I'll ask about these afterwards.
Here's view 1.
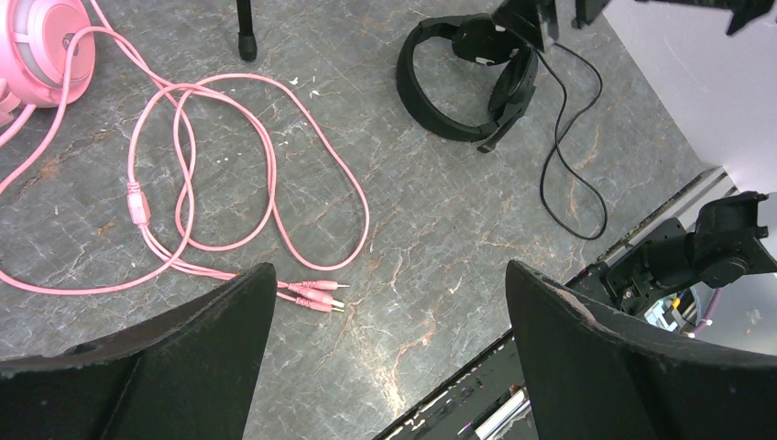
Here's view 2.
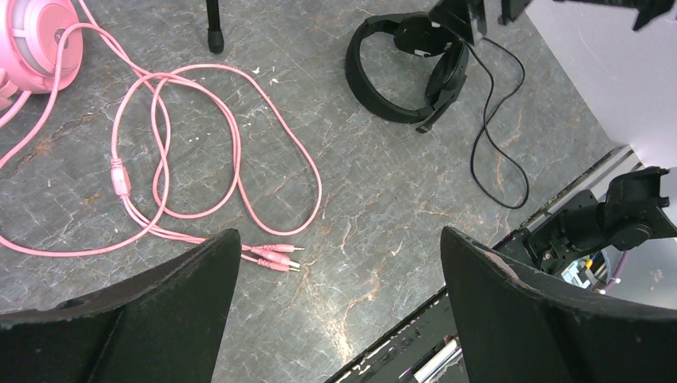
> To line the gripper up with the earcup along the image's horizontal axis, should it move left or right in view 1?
Left
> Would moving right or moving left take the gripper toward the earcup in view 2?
Left
